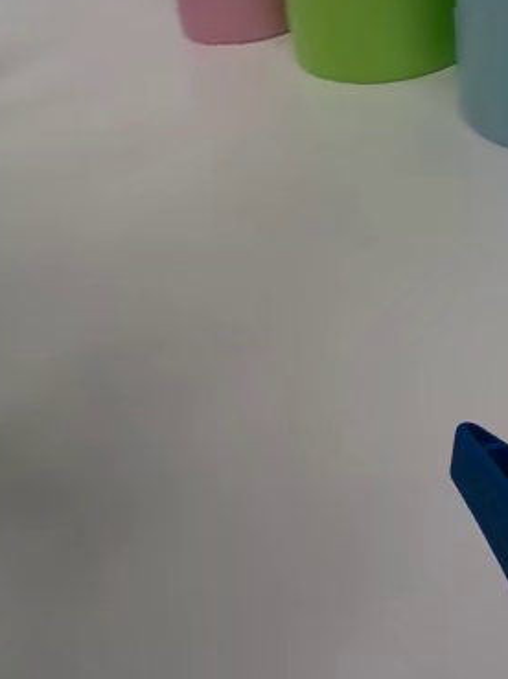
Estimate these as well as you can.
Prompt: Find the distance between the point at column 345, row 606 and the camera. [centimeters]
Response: 27.0 centimeters

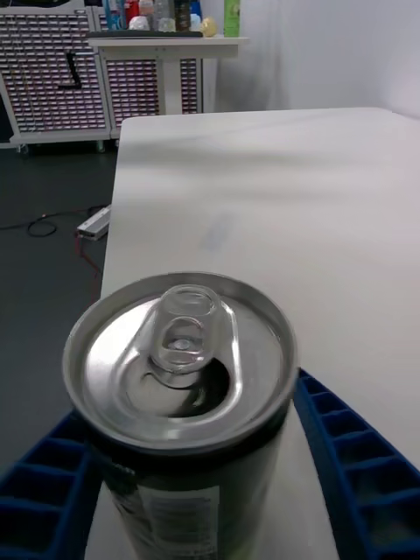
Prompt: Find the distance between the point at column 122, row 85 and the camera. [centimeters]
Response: 295.1 centimeters

